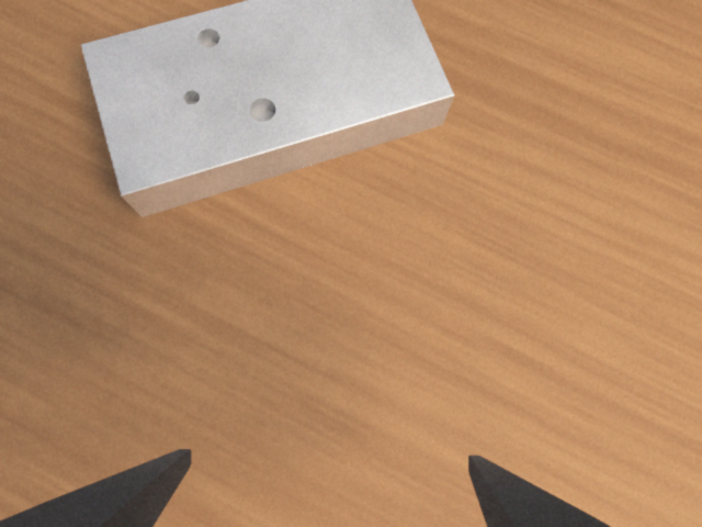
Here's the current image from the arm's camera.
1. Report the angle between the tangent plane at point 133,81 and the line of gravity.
90 degrees
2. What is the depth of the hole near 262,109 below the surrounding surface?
0.8cm
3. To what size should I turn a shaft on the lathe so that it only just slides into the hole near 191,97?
0.6cm
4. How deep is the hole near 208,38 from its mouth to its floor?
0.8cm
